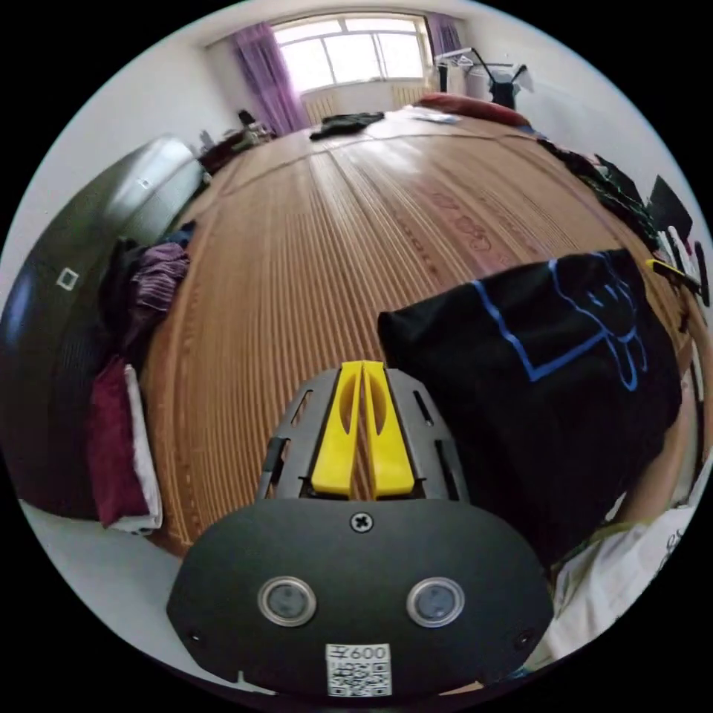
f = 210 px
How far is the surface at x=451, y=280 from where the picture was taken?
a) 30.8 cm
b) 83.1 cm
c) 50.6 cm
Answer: a
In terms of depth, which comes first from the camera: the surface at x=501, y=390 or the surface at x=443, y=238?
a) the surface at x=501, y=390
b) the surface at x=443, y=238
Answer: a
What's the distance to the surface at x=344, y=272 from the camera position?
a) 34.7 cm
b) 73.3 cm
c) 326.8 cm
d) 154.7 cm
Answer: a
